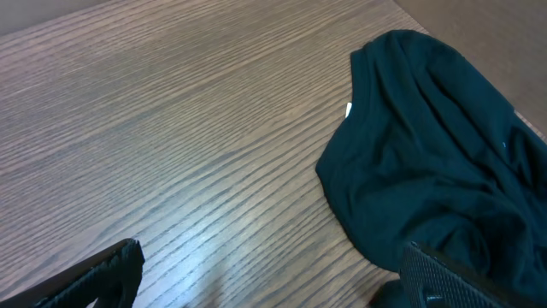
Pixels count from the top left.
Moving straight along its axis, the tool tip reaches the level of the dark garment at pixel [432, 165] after 7 in.
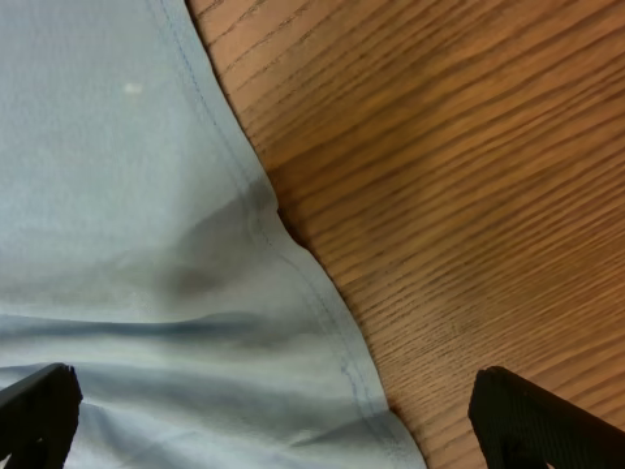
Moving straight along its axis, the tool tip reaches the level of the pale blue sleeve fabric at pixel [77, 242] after 4 in.
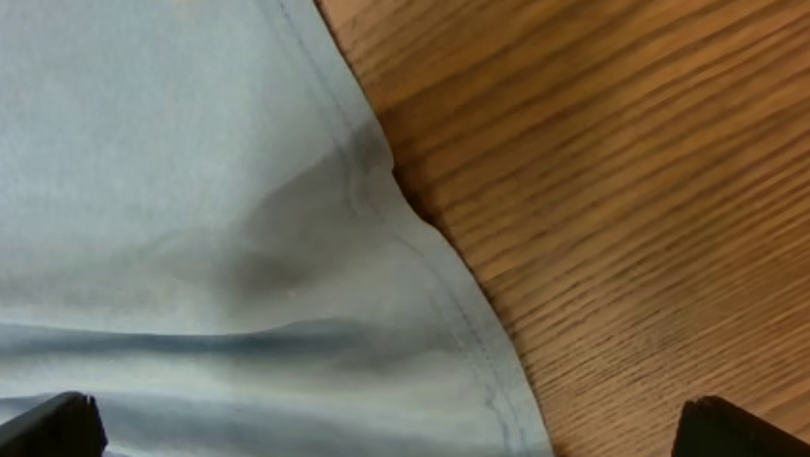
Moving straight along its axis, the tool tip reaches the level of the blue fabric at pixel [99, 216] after 4 in.
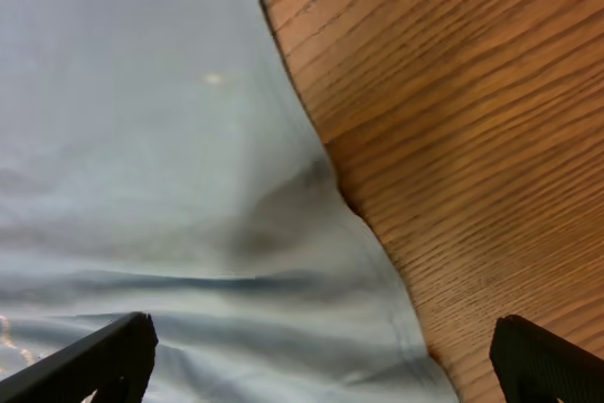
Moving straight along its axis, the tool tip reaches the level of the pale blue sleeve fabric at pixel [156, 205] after 4 in.
